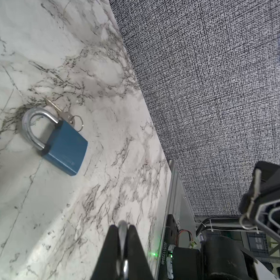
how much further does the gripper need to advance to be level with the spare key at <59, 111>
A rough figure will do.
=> roughly 12 cm
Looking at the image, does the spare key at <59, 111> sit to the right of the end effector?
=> nope
